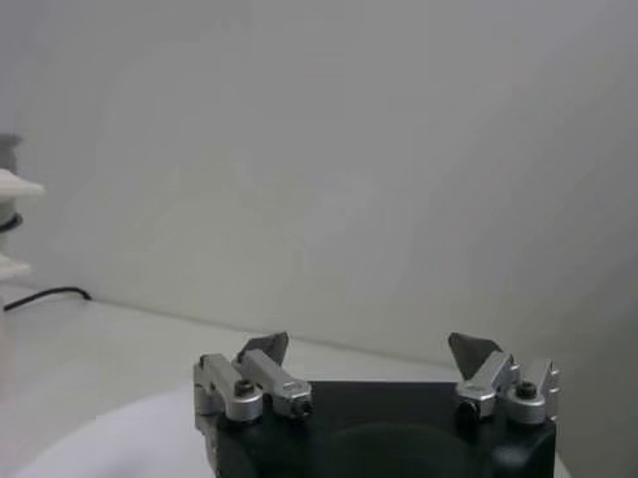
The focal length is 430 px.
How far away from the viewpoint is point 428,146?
0.520 m

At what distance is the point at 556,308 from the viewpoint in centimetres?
52.9

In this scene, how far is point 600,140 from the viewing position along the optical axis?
1.589 ft

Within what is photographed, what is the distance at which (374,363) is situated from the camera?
1.820 ft

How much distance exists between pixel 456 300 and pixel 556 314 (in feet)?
0.428

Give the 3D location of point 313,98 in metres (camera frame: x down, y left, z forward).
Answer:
(-0.177, 0.005, 0.538)

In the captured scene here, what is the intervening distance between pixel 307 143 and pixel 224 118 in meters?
0.117

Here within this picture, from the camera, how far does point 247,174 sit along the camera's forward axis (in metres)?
0.571

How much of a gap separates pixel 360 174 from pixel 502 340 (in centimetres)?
28.9

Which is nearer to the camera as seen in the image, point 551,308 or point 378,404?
point 378,404

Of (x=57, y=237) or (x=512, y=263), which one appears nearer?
(x=512, y=263)

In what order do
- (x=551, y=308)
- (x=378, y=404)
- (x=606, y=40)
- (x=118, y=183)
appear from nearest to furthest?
(x=378, y=404) → (x=606, y=40) → (x=551, y=308) → (x=118, y=183)

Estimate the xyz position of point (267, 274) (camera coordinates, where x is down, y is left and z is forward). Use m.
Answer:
(0.049, 0.069, 0.586)

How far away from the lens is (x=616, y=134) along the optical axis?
18.90 inches

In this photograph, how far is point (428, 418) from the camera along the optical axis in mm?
140

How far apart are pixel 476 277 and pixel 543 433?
42.7 centimetres

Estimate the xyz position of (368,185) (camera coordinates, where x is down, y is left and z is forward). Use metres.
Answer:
(-0.069, -0.064, 0.542)

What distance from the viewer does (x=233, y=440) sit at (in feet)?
0.426

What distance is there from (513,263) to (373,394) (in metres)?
0.437

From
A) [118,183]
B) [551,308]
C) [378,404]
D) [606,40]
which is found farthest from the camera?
[118,183]

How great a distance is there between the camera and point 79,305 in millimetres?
612

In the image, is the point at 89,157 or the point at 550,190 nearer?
the point at 550,190

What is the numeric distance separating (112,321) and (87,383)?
162mm
